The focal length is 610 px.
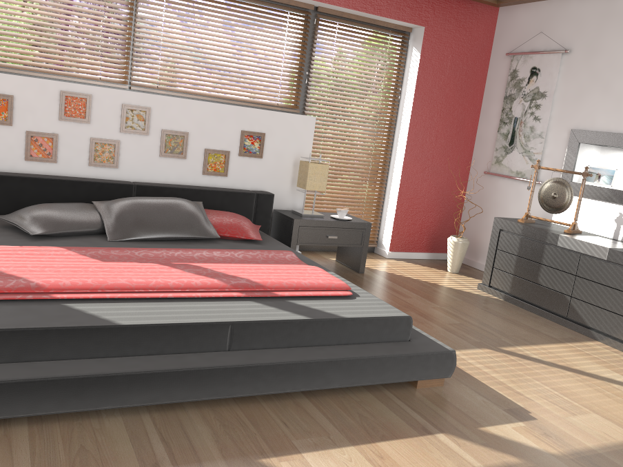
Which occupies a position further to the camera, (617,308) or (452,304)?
(452,304)

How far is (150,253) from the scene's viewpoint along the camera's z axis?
3309 millimetres

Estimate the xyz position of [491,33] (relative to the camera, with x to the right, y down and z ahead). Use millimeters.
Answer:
(1674, -1867, 5734)

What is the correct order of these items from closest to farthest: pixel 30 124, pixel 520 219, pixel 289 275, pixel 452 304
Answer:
1. pixel 289 275
2. pixel 30 124
3. pixel 452 304
4. pixel 520 219

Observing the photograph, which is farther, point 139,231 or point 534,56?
point 534,56

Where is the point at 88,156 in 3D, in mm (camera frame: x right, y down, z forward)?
(-1566, -539, 4276)

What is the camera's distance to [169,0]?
4619 millimetres

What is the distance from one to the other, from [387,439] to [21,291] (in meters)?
1.56

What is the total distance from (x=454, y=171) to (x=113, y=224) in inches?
135

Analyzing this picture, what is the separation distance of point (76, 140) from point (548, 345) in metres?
3.39

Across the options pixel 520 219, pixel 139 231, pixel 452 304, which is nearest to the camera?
pixel 139 231

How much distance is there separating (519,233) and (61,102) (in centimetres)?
343

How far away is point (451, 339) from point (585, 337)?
1.06m

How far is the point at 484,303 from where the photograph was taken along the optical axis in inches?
180

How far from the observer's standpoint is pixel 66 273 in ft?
8.81

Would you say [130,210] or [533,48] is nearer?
[130,210]

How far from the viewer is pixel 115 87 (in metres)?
4.52

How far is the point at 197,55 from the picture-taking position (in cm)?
474

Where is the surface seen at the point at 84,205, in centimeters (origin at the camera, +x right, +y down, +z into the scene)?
(-142, -17, 382)

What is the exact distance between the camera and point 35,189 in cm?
400

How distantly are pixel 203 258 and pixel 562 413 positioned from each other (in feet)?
6.43

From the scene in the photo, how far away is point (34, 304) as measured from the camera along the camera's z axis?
2.39m

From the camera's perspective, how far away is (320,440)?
7.45 ft
